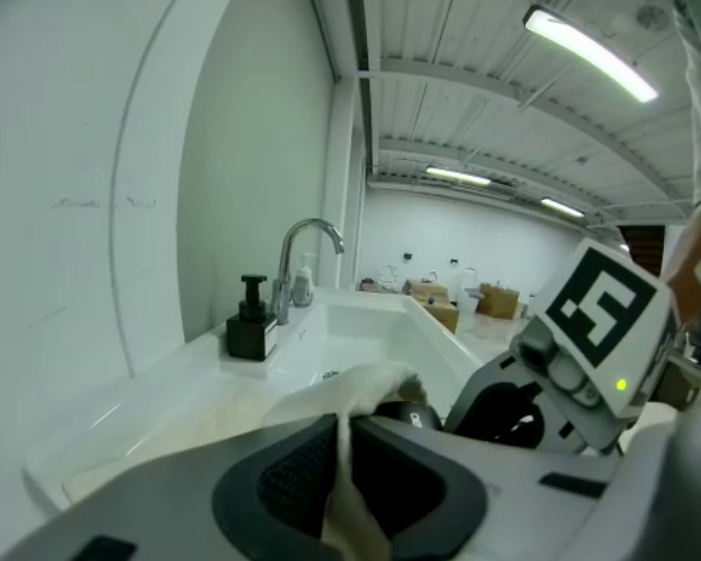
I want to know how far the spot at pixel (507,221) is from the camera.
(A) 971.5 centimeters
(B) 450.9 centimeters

(B)

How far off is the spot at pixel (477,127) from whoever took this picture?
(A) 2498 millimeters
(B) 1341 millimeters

(A)

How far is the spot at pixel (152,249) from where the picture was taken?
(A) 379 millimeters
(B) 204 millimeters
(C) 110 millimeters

(B)

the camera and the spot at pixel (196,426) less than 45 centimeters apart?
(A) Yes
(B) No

(A)

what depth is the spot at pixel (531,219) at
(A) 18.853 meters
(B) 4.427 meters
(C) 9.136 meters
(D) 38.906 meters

(B)

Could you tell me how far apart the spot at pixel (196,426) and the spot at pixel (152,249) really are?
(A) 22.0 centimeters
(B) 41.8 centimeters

(A)

